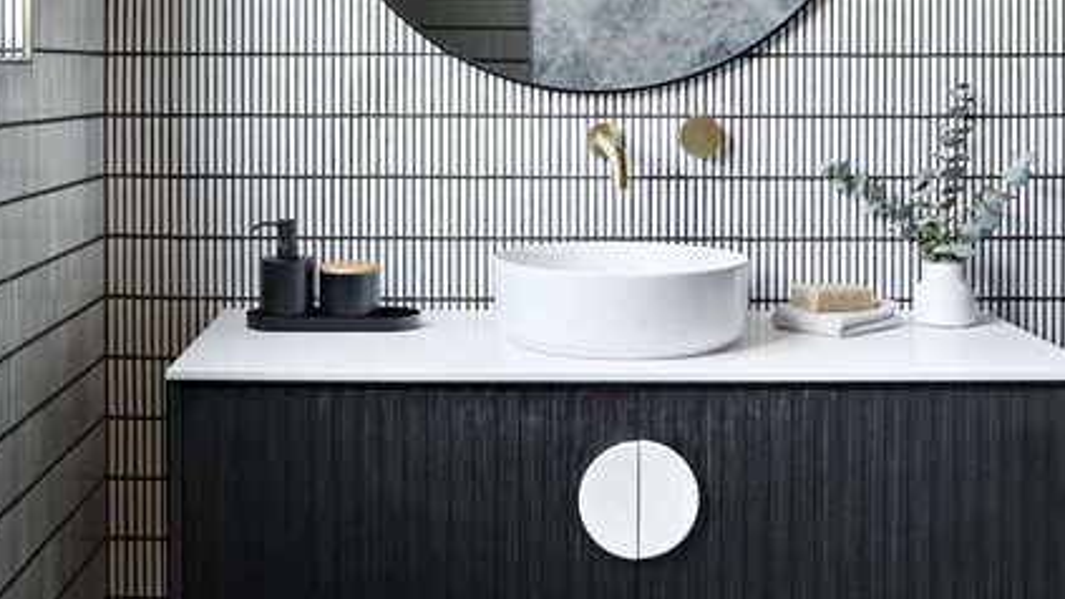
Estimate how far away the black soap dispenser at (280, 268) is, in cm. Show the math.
Opposite edges: (282, 217), (287, 320)
True size ~ 15.3 cm
Size in the image = sqrt((287 - 282)**2 + (320 - 217)**2) = 103 px
Focal length ~ 1650 px
Distance = focal length * true size / size in the image = 1650 * 15.3 / 103 = 245.1 cm
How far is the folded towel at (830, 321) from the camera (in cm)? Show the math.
Opposite edges: (772, 320), (903, 319)
True size ~ 19.6 cm
Size in the image = sqrt((903 - 772)**2 + (320 - 319)**2) = 131 px
Distance = focal length * true size / size in the image = 1650 * 19.6 / 131 = 246.9 cm
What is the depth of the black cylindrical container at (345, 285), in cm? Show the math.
Opposite edges: (317, 288), (380, 288)
True size ~ 9.4 cm
Size in the image = 380 - 317 = 63 px
Distance = focal length * true size / size in the image = 1650 * 9.4 / 63 = 246.2 cm
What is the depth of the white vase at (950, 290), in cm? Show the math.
Opposite edges: (946, 259), (946, 329)
True size ~ 10.6 cm
Size in the image = 329 - 259 = 70 px
Distance = focal length * true size / size in the image = 1650 * 10.6 / 70 = 249.9 cm
